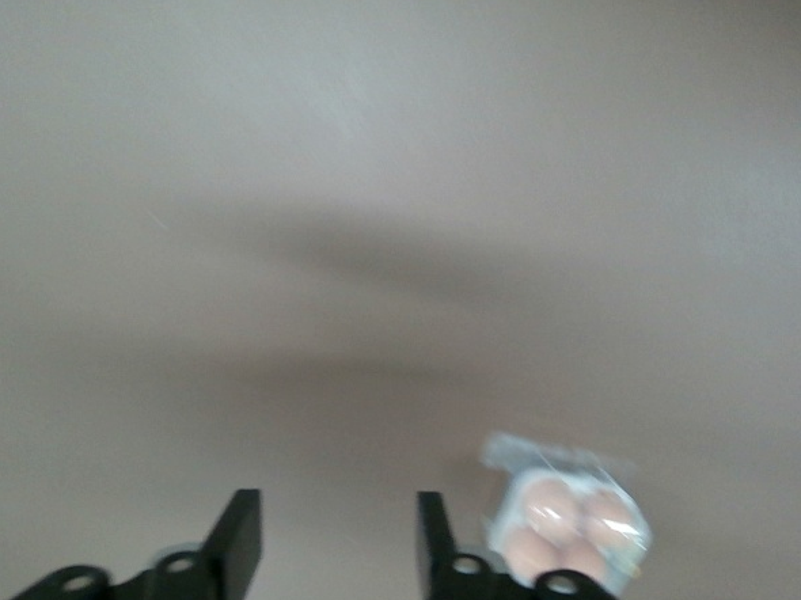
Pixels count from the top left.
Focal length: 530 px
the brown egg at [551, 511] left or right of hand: right
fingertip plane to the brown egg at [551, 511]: 24.0cm
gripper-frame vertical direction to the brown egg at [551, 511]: down
